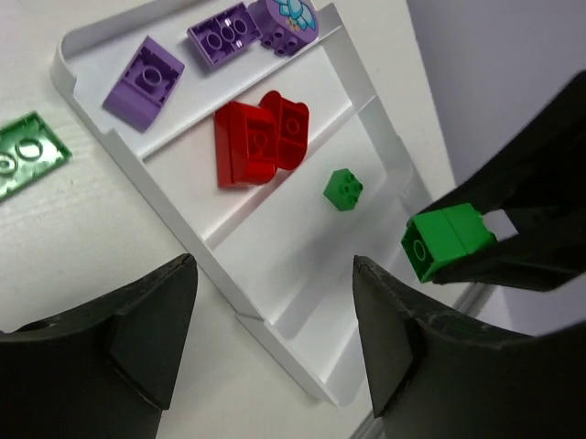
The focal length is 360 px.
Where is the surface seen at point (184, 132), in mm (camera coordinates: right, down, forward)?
(-80, -72, 282)

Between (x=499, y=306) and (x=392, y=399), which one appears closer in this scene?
(x=392, y=399)

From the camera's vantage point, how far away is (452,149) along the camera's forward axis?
24.37 inches

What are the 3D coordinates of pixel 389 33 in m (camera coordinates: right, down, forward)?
(0.140, -0.257, 0.483)

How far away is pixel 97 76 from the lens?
0.244 metres

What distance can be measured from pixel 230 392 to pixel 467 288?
45.8 centimetres

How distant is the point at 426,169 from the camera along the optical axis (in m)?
0.521

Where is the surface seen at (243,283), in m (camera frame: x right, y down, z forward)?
(-0.037, 0.052, 0.309)

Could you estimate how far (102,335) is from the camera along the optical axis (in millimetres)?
75

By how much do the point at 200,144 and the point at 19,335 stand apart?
240mm

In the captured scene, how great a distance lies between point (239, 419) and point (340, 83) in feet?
1.164

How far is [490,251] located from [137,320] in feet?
0.604

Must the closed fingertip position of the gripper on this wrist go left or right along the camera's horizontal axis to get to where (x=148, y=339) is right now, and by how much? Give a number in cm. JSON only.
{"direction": "left", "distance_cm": 3.3}

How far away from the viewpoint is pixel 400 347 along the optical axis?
8.5 centimetres

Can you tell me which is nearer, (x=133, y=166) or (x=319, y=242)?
(x=133, y=166)

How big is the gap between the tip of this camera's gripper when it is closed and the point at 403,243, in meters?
0.121

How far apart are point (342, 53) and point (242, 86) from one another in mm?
132

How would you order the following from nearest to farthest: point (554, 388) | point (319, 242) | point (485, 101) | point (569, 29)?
point (554, 388), point (319, 242), point (569, 29), point (485, 101)

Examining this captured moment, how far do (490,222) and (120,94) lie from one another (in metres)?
0.569

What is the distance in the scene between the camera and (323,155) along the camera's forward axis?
0.380m

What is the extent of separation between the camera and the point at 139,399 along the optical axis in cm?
9.4

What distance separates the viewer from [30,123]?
0.214m

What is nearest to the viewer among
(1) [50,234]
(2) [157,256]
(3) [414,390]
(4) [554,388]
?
(4) [554,388]

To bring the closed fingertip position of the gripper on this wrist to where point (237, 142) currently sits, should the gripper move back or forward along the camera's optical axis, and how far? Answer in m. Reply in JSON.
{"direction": "forward", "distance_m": 0.122}

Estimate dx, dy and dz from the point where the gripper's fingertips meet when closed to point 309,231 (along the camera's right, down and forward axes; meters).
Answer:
(0.029, -0.008, 0.212)

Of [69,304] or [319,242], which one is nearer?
[69,304]

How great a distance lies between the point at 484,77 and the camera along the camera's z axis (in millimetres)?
543
